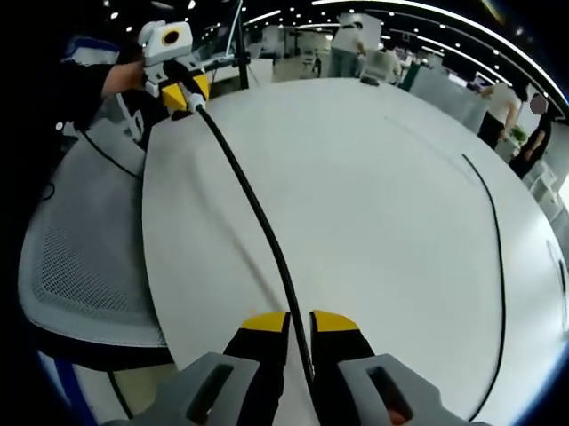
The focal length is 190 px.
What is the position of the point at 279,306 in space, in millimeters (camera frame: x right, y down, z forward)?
(-11, 78, 157)

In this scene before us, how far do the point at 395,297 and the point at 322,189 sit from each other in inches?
6.29

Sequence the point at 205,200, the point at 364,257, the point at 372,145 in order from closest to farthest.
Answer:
the point at 364,257
the point at 205,200
the point at 372,145

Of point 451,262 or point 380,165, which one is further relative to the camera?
point 380,165

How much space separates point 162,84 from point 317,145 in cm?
26.9

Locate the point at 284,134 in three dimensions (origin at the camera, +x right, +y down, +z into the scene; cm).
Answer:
(-1.5, -16.4, 33.3)

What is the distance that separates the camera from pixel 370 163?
0.923 ft

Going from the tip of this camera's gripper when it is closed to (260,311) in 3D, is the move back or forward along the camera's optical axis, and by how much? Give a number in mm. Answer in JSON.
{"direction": "forward", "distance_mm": 28}

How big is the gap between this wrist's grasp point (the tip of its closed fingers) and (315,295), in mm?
43

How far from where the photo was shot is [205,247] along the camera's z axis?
19.3 centimetres

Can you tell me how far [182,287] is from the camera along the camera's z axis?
0.16 metres

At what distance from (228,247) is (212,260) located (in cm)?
2.3

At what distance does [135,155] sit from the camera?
301 mm

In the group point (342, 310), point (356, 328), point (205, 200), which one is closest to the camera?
point (356, 328)

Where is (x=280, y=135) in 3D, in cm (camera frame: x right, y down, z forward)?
(-2.2, -16.1, 33.2)

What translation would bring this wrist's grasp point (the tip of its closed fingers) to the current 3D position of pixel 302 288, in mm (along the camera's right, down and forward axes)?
(6, 3, 42)

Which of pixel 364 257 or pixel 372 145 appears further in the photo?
pixel 372 145

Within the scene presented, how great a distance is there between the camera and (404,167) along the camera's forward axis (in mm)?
282

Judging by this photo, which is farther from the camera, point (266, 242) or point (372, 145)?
point (372, 145)

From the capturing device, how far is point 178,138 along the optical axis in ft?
1.17

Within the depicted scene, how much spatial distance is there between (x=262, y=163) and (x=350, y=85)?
692 millimetres

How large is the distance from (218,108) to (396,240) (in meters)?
0.55

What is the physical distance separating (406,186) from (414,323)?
0.20 meters

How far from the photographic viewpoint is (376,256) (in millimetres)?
185

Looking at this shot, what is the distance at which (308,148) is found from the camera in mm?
303

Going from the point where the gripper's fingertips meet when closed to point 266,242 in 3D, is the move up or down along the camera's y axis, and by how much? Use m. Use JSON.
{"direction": "up", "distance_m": 0.038}

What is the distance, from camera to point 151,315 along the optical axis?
151 millimetres
